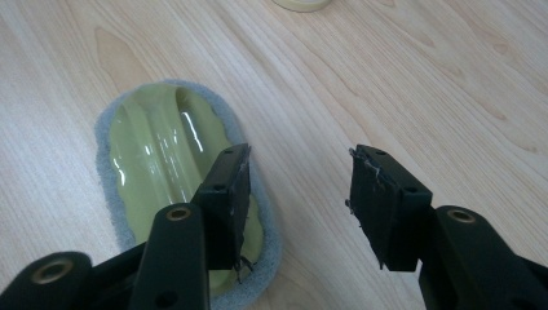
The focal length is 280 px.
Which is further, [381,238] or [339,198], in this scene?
[339,198]

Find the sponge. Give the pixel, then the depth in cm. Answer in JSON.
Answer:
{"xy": [160, 149], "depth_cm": 13.2}

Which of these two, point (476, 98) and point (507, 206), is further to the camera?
point (476, 98)

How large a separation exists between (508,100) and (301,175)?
0.648 feet

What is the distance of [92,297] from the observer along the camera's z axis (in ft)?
0.19

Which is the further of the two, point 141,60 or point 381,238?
point 141,60

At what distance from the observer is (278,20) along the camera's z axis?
22.6 cm

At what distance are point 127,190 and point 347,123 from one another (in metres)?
0.15

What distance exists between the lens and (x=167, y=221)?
6.7 centimetres

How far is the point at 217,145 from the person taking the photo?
156 mm

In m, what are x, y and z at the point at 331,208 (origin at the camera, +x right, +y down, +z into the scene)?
(0.038, 0.035, 0.184)

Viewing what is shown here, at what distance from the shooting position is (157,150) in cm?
13.1

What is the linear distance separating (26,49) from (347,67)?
0.736ft

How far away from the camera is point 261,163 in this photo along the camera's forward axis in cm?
18.7

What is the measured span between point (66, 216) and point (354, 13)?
258 millimetres

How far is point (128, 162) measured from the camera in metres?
0.14

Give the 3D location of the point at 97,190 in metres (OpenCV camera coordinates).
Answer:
(-0.104, 0.021, 0.165)

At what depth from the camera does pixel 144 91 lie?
14.7cm
